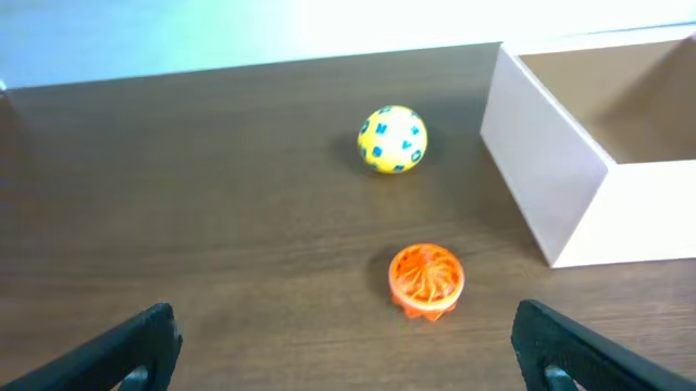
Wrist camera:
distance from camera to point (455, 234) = 30.5cm
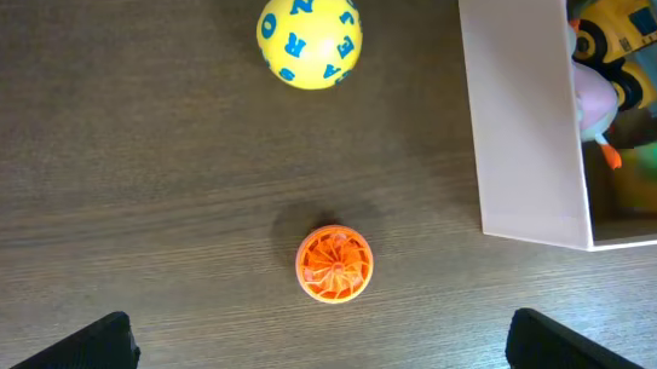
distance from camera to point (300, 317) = 28.0cm
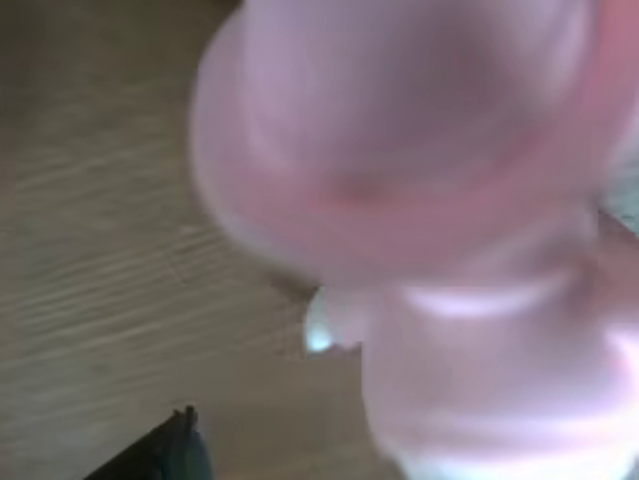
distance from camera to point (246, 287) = 15.9cm
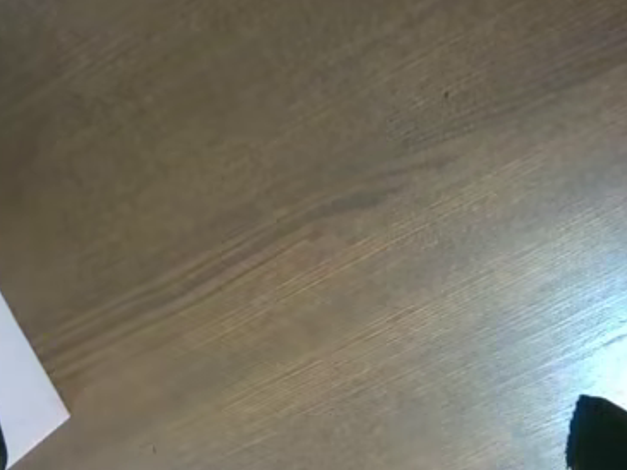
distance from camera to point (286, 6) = 36.1cm
